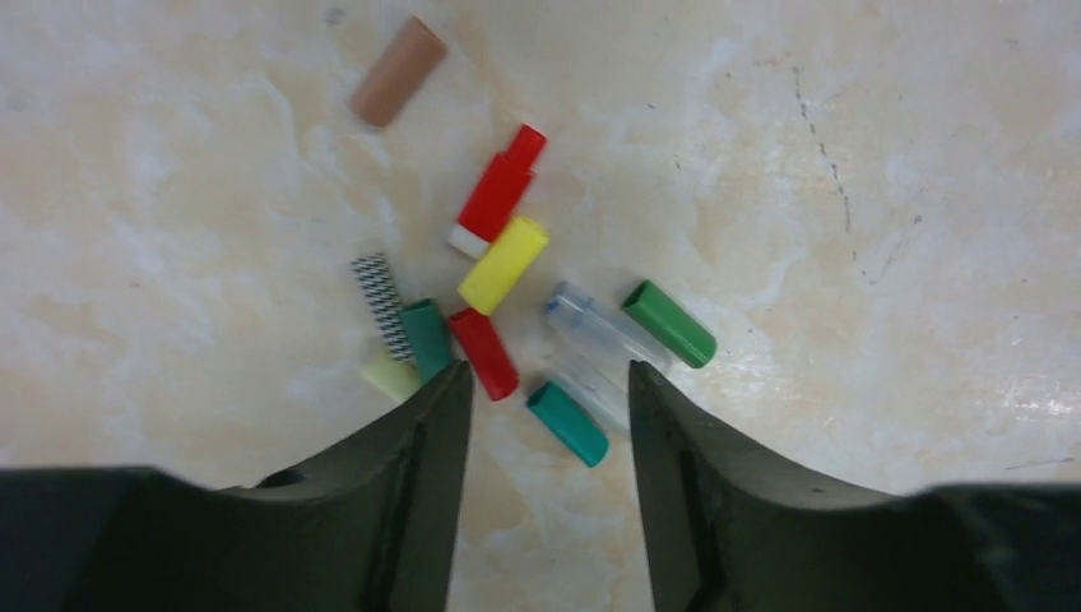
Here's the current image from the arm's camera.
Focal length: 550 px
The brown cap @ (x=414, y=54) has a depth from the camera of 0.148 m.
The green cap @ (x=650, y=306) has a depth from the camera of 0.165 m.
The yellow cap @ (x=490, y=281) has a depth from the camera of 0.164 m.
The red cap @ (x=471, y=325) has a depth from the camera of 0.172 m.
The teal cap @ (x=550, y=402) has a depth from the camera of 0.179 m.
